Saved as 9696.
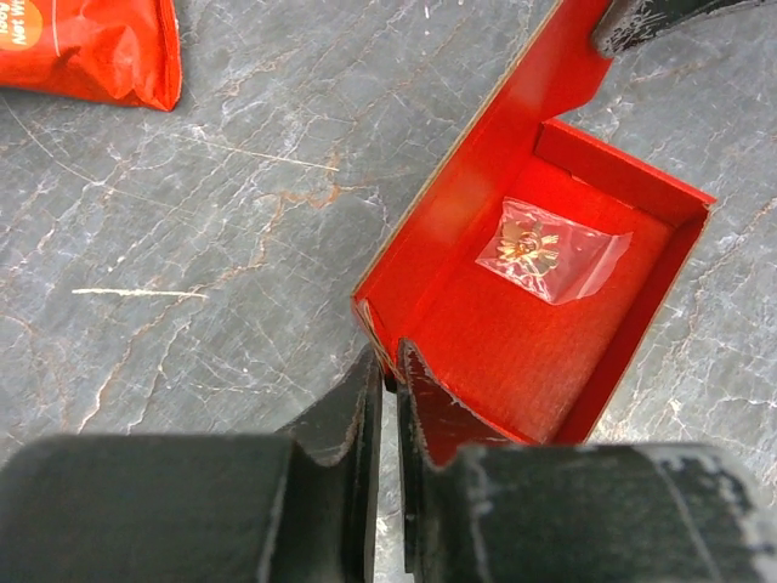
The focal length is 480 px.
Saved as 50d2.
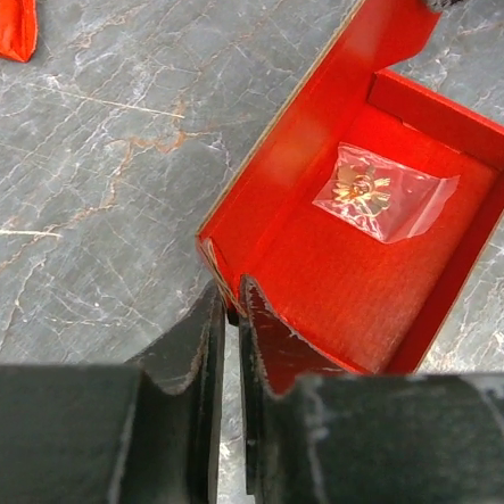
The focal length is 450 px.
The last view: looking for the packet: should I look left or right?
right
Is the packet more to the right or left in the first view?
right
